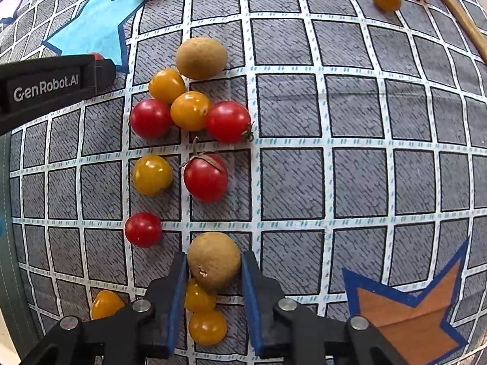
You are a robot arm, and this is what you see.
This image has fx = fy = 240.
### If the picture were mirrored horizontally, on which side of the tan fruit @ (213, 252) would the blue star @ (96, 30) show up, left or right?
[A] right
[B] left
A

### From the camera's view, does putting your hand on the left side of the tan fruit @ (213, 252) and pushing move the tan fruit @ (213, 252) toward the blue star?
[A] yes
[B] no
B

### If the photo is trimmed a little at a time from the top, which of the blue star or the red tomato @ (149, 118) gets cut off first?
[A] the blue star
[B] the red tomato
A

